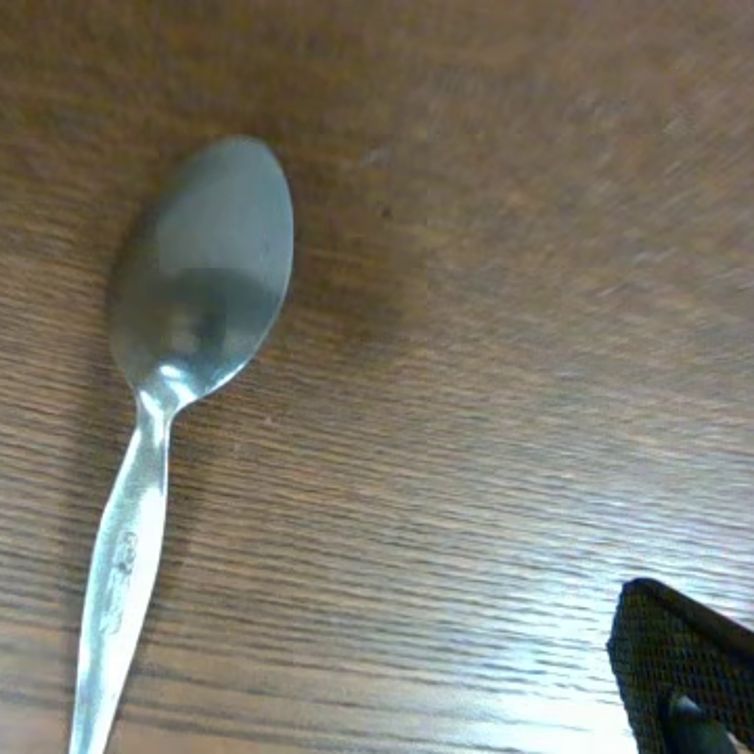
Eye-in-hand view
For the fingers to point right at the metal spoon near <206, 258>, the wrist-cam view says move up.
